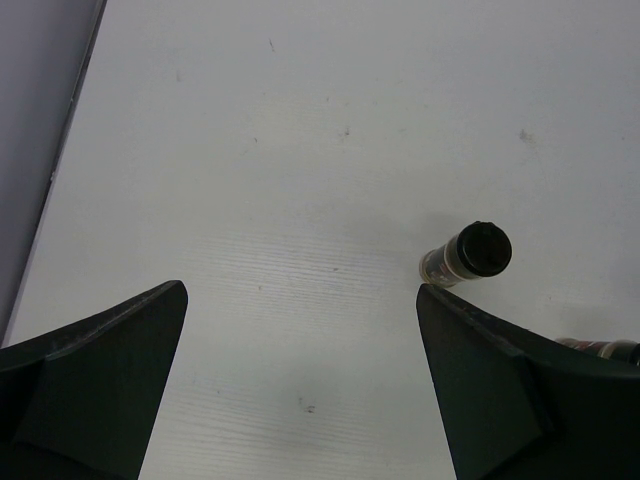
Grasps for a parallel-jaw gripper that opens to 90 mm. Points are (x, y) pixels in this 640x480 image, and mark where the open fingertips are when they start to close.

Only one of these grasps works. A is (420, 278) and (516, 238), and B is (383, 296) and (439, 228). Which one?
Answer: A

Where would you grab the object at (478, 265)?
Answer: [[450, 221], [486, 292]]

